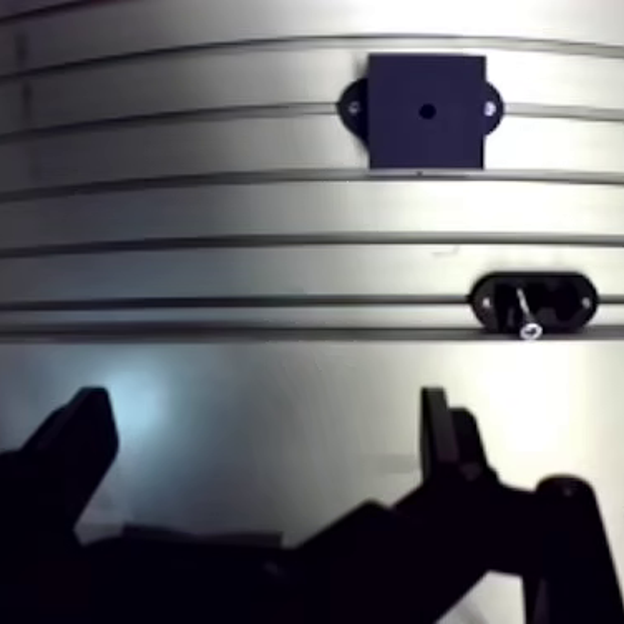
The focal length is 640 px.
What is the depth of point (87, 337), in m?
0.508
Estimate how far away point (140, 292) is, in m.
0.500
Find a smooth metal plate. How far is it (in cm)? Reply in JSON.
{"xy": [55, 40], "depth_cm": 41.8}
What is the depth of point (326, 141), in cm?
45.5
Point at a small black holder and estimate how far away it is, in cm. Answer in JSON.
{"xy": [420, 108], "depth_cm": 37.9}
